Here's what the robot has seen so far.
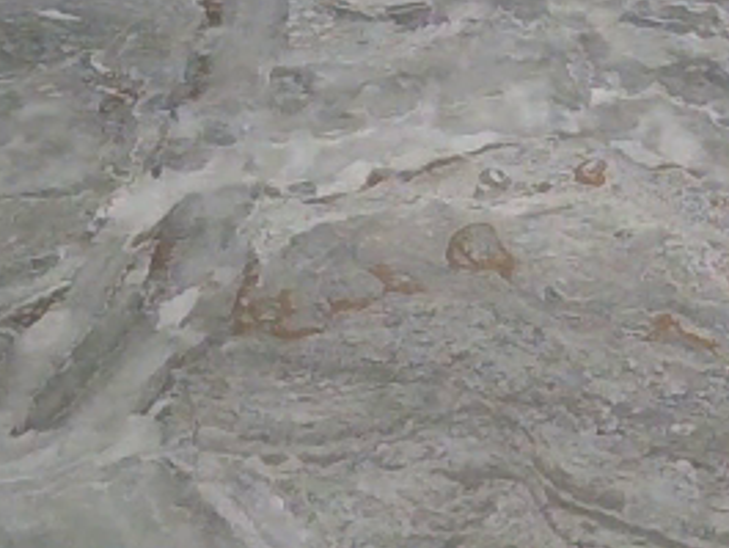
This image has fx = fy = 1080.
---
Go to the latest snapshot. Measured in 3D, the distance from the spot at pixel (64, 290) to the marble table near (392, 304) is 66 mm.
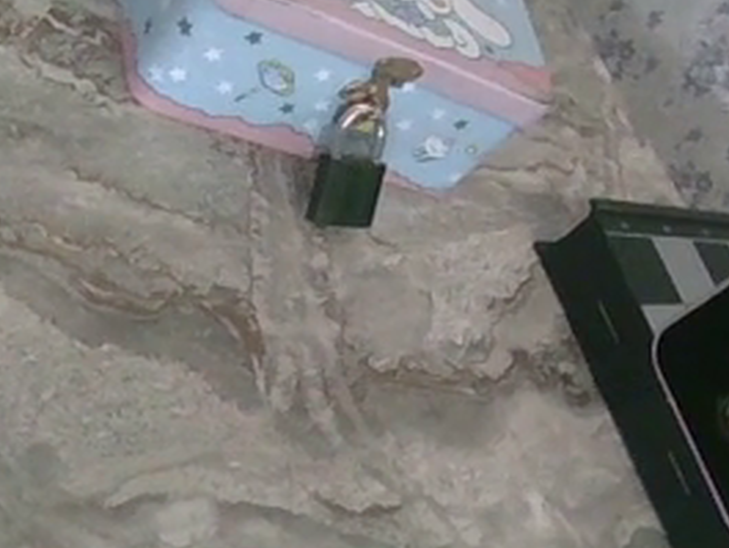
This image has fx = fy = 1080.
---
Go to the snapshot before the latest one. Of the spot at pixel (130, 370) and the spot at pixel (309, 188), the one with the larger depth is the spot at pixel (309, 188).
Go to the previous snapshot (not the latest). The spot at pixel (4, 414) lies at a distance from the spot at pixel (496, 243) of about 101 mm.
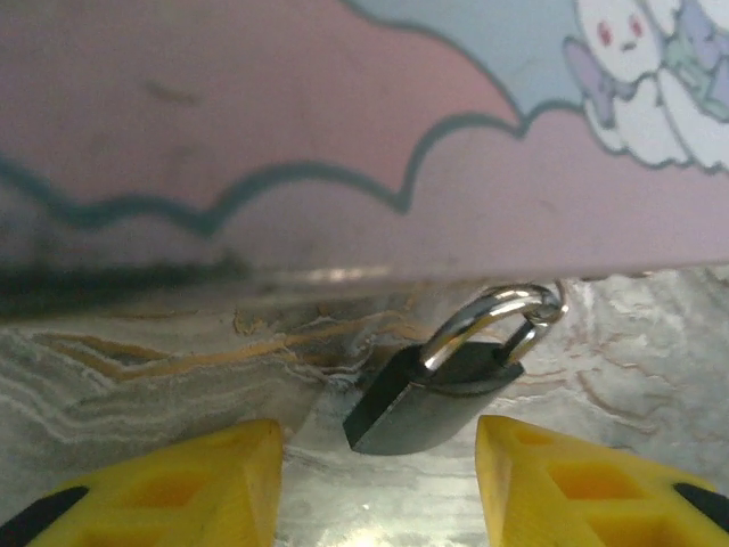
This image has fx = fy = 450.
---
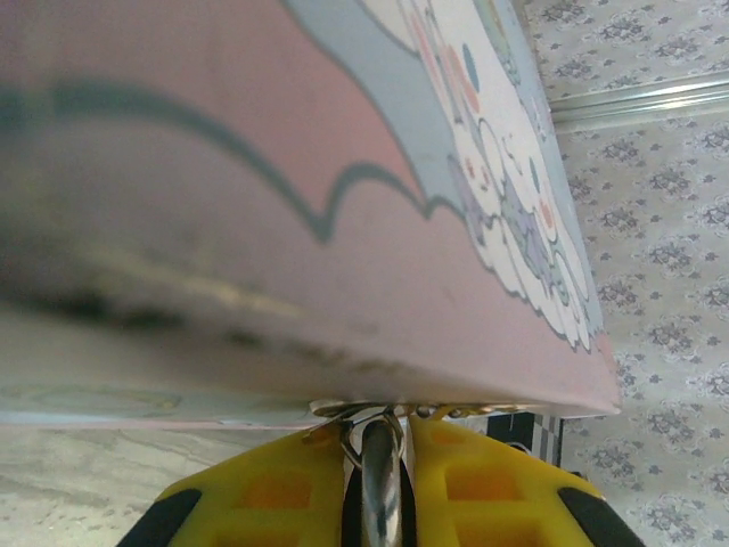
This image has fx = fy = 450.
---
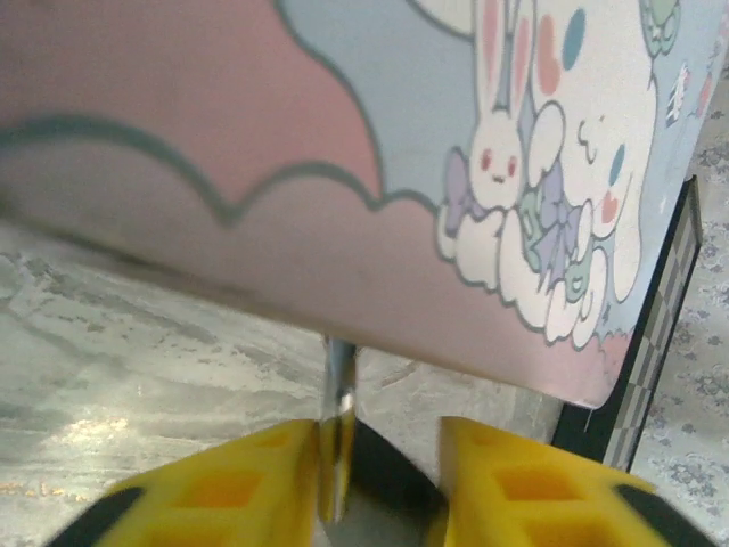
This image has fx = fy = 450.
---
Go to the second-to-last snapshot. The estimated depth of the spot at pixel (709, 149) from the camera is 638 mm.
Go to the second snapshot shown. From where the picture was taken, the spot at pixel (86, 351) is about 356 mm away.
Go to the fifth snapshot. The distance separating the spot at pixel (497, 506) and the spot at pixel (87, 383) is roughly 84 mm.
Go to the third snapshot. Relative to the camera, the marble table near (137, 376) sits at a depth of 84 mm.
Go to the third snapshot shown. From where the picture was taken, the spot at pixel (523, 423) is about 84 mm away.
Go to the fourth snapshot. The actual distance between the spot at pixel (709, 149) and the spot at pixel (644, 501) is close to 496 mm.
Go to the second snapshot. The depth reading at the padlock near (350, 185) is 459 mm.
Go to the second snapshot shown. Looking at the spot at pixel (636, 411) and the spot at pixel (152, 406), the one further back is the spot at pixel (636, 411).
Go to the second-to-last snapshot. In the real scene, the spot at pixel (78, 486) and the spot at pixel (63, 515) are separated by 7 mm, point to point.
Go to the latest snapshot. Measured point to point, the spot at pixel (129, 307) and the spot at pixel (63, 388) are 20 mm apart.
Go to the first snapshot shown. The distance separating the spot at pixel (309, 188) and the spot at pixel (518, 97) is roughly 56 mm.
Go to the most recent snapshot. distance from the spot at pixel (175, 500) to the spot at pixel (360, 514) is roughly 39 mm
